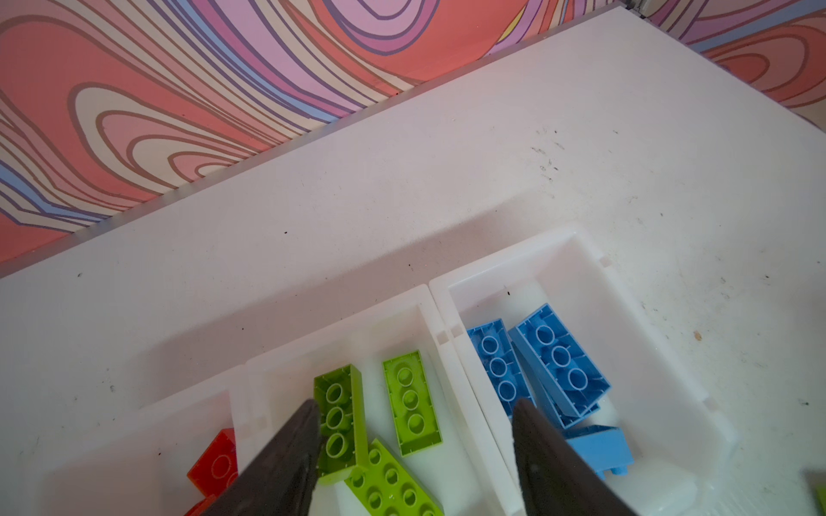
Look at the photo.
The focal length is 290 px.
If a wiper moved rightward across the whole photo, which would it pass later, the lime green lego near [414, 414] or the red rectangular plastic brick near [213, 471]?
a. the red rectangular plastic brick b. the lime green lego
b
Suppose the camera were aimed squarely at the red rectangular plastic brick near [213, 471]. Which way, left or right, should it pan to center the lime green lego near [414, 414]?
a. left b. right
b
